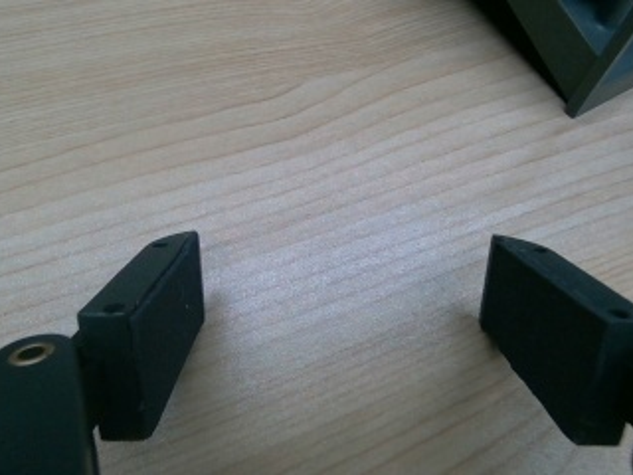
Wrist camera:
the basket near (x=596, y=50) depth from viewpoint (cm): 13
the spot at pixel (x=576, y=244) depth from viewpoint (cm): 12
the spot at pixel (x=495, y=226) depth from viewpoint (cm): 12
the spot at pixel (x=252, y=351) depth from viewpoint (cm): 10
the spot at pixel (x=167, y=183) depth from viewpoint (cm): 13
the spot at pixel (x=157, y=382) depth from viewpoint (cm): 7
